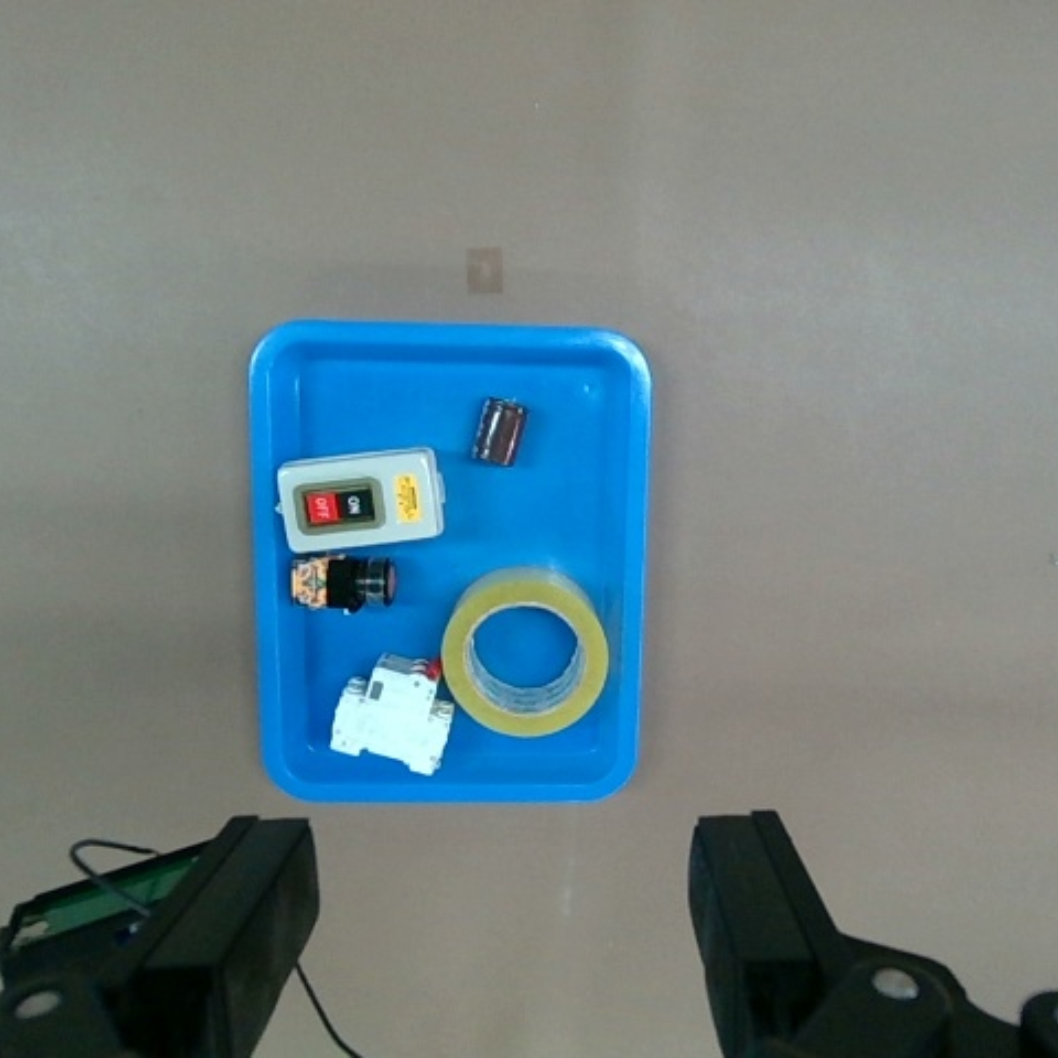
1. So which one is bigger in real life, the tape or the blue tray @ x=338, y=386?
The blue tray.
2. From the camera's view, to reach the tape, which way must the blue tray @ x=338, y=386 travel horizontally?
Right.
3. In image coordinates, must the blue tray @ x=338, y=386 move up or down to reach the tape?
Down.
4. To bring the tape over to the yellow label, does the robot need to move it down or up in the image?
Up.
